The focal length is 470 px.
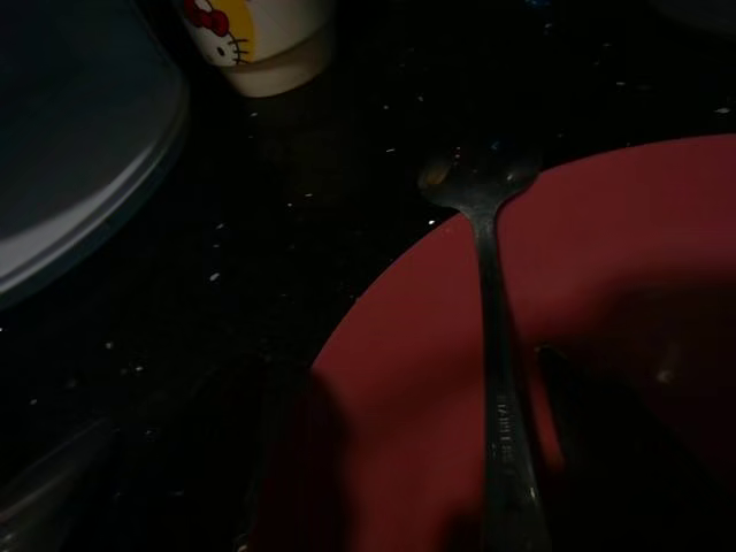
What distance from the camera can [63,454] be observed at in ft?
0.446

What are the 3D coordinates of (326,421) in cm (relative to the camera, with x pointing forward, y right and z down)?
(11.0, -1.1, 3.5)

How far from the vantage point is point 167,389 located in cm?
14.7

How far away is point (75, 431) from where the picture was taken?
14.4cm

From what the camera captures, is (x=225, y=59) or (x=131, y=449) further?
(x=225, y=59)

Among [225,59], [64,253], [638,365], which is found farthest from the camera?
[225,59]

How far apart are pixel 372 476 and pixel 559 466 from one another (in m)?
0.041

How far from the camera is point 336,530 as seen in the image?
0.337ft

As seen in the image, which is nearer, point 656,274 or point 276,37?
point 656,274

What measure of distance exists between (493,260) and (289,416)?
66mm

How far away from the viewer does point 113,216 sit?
0.201 meters

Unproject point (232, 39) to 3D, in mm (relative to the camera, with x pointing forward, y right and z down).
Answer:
(224, -67, -114)

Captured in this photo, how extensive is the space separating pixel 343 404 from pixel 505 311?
0.153ft

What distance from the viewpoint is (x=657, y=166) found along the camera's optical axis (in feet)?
0.429

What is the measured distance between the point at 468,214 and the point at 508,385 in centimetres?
5.3

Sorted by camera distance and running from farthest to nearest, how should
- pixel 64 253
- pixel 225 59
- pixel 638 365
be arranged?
pixel 225 59 → pixel 64 253 → pixel 638 365

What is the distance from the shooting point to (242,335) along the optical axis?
153 mm

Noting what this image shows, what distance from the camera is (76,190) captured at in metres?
0.195

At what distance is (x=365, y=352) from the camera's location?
0.391 ft

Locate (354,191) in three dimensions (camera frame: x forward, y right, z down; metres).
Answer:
(0.183, -0.007, -0.033)

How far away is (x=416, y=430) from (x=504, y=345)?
2.9 centimetres

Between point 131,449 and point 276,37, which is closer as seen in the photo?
point 131,449

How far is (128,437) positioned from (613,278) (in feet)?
0.473
